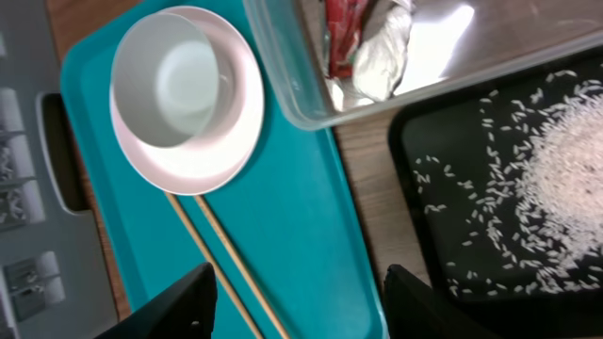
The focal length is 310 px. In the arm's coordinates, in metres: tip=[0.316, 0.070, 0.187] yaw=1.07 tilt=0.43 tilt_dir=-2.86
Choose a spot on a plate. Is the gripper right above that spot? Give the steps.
Plate: at (189, 169)
Spot straight below the gripper: (365, 180)
Error right in the picture: about -0.185 m
Error up in the picture: about 0.003 m
Picture right, in the arm's axes = (cos(yaw), sin(yaw)) = (cos(1.07), sin(1.07)) = (0.480, 0.877)
Picture up, in the arm's axes = (-sin(yaw), cos(yaw)) = (-0.877, 0.480)
Move = error right * picture right + error up * picture up = -0.185 * (0.480, 0.877) + 0.003 * (-0.877, 0.480) = (-0.091, -0.161) m
New position = tip + move = (0.316, 0.070) + (-0.091, -0.161) = (0.225, -0.091) m
Distance to move = sqrt((-0.091)^2 + (-0.161)^2) = 0.185 m
Lined up (within 0.02 m)? 0.185 >= 0.02, so no
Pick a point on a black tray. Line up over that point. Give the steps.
Black tray: at (436, 130)
Spot straight below the gripper: (365, 180)
Error right in the picture: about 0.057 m
Error up in the picture: about 0.046 m
Picture right, in the arm's axes = (cos(yaw), sin(yaw)) = (cos(1.07), sin(1.07)) = (0.480, 0.877)
Picture up, in the arm's axes = (-sin(yaw), cos(yaw)) = (-0.877, 0.480)
Move = error right * picture right + error up * picture up = 0.057 * (0.480, 0.877) + 0.046 * (-0.877, 0.480) = (-0.013, 0.072) m
New position = tip + move = (0.316, 0.070) + (-0.013, 0.072) = (0.303, 0.142) m
Distance to move = sqrt((-0.013)^2 + 0.072^2) = 0.073 m
Lined up to begin with (within 0.02 m)? 0.073 >= 0.02, so no
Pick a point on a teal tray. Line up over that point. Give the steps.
Teal tray: at (284, 207)
Spot straight below the gripper: (365, 180)
Error right in the picture: about -0.078 m
Error up in the picture: about -0.032 m
Picture right, in the arm's axes = (cos(yaw), sin(yaw)) = (cos(1.07), sin(1.07)) = (0.480, 0.877)
Picture up, in the arm's axes = (-sin(yaw), cos(yaw)) = (-0.877, 0.480)
Move = error right * picture right + error up * picture up = -0.078 * (0.480, 0.877) + (-0.032) * (-0.877, 0.480) = (-0.009, -0.084) m
New position = tip + move = (0.316, 0.070) + (-0.009, -0.084) = (0.307, -0.014) m
Distance to move = sqrt((-0.009)^2 + (-0.084)^2) = 0.084 m
Lined up to begin with (within 0.02 m)? 0.084 >= 0.02, so no
